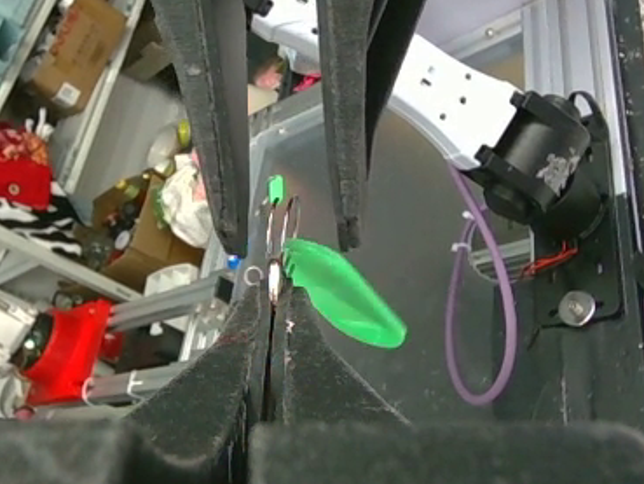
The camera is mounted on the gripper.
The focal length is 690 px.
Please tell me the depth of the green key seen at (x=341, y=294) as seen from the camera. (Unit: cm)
16.8 cm

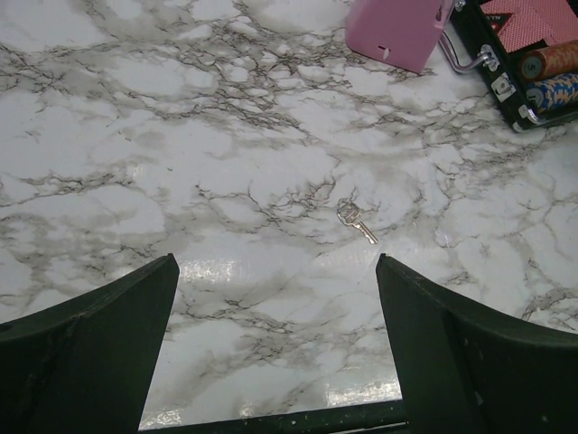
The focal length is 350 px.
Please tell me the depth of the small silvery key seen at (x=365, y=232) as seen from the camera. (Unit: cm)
38.1 cm

